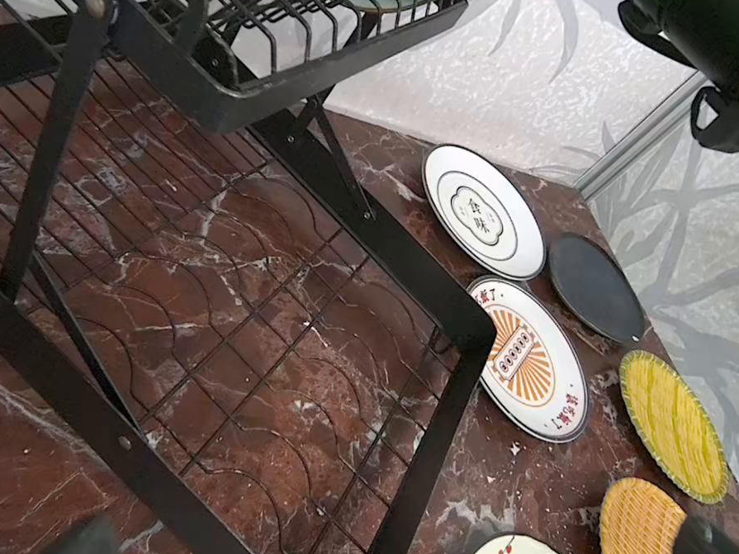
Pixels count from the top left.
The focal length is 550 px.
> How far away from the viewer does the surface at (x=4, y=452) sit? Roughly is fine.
The depth is 13 inches.
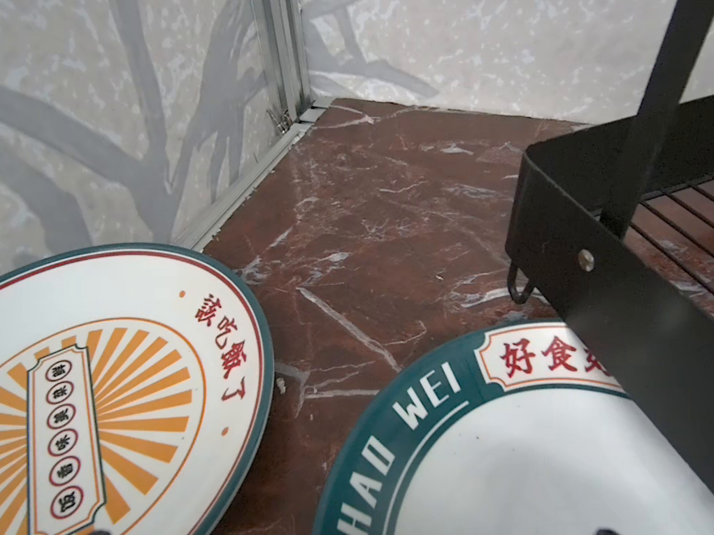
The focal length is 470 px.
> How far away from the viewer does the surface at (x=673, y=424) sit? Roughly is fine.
The depth is 6 inches.
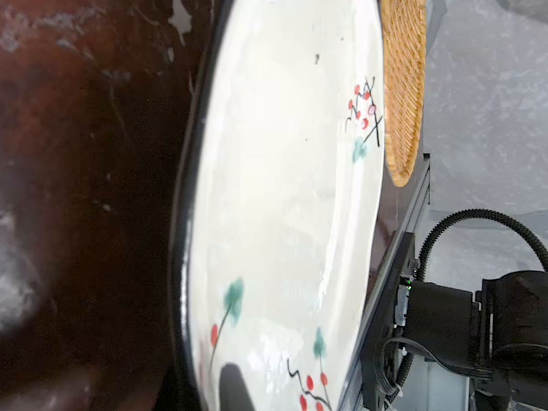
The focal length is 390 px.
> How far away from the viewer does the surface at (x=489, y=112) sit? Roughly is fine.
The depth is 24 inches.
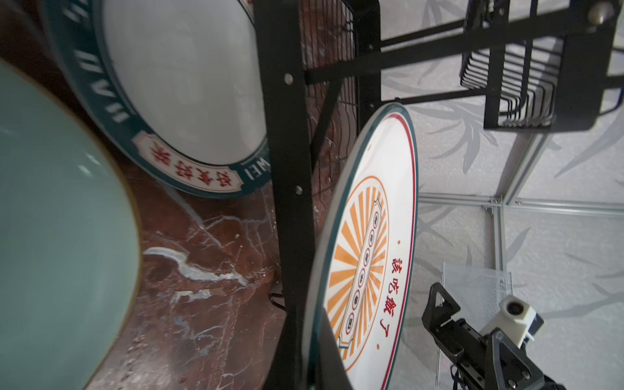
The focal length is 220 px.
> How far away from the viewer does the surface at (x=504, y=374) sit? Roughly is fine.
The depth is 11 inches.
